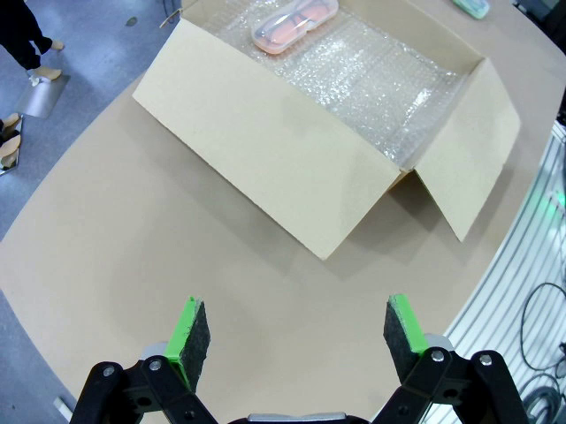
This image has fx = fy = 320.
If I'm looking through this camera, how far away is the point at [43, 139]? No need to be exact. 142 centimeters
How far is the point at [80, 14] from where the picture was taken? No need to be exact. 161 centimeters
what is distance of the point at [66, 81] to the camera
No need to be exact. 148 centimeters
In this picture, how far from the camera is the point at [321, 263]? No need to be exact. 40 centimeters
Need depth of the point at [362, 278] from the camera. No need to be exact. 39 centimeters
